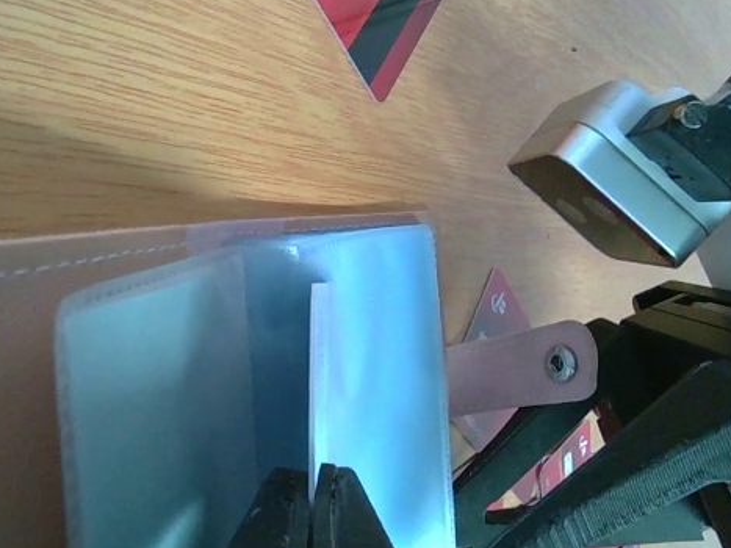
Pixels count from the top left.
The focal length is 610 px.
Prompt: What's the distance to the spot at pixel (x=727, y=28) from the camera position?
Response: 19.9 inches.

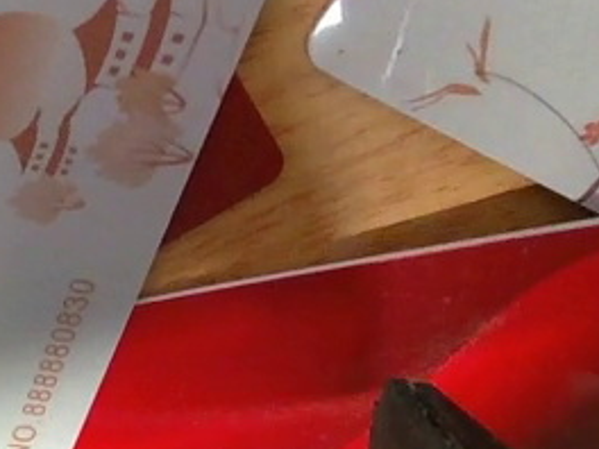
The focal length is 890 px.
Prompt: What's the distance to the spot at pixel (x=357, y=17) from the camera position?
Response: 3.4 inches.

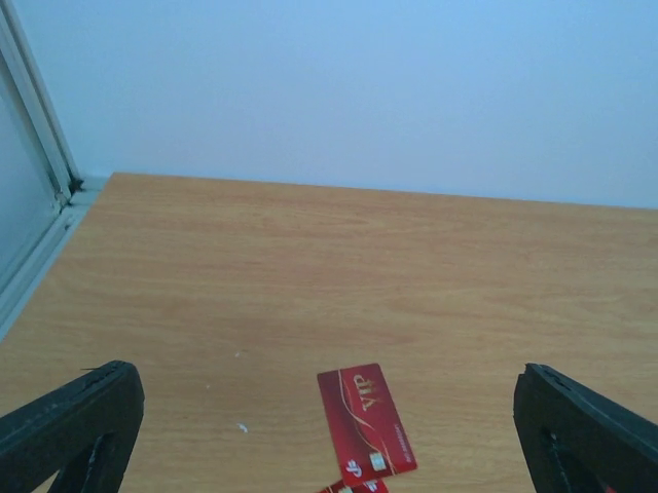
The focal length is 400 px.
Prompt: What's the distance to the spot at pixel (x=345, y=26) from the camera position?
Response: 15.3 inches.

